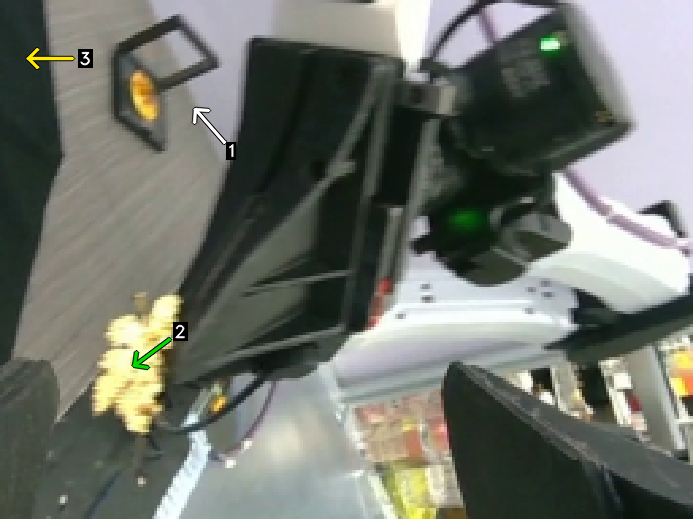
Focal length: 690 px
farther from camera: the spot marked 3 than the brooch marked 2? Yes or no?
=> yes
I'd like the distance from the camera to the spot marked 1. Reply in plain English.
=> I'd estimate 74.3 centimetres.
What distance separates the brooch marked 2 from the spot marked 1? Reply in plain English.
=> About 59.5 centimetres.
